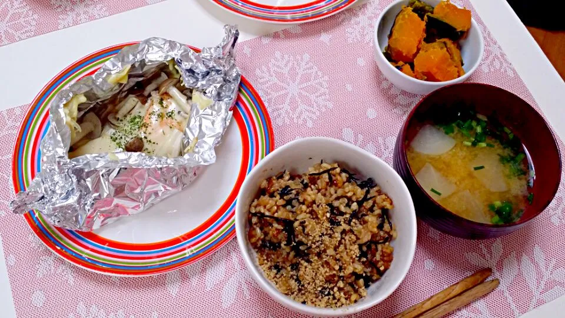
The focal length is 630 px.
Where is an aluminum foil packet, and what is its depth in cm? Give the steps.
Position in the image: (125, 170)
Endpoints: (16, 212), (238, 34)
Size in pixels = √((238 - 16)² + (212 - 34)²) = 285 px
Physical size ≈ 21.2 cm
Depth = focal length · physical size / size in pixels = 630 · 21.2 / 285 = 46.9 cm
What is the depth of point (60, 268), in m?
0.479
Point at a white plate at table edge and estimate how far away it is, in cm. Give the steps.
Position in the image: (169, 214)
Endpoints: (16, 191), (238, 189)
Size in pixels = √((238 - 16)² + (191 - 189)²) = 222 px
Physical size ≈ 17.0 cm
Depth = focal length · physical size / size in pixels = 630 · 17.0 / 222 = 48.2 cm
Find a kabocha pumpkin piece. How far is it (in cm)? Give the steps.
Position in the image: (406, 36)
Endpoints: (399, 61), (411, 8)
Size in pixels = √((411 - 399)² + (61 - 8)²) = 54 px
Physical size ≈ 4.4 cm
Depth = focal length · physical size / size in pixels = 630 · 4.4 / 54 = 51.3 cm
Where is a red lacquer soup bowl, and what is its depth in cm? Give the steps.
Position in the image: (508, 118)
Endpoints: (394, 152), (560, 156)
Size in pixels = √((560 - 394)² + (156 - 152)²) = 166 px
Physical size ≈ 12.3 cm
Depth = focal length · physical size / size in pixels = 630 · 12.3 / 166 = 46.7 cm
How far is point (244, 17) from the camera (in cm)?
54.1
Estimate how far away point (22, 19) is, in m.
0.547
